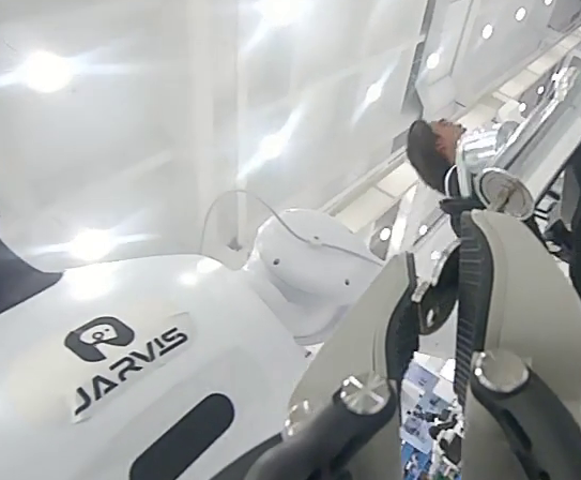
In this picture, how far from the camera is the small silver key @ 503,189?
13.8 cm

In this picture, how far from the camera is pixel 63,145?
394.9 cm

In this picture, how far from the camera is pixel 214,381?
35.2 cm

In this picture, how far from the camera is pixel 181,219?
476.9 cm

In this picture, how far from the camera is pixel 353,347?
10.0 cm

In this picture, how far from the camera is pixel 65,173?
404.2 cm

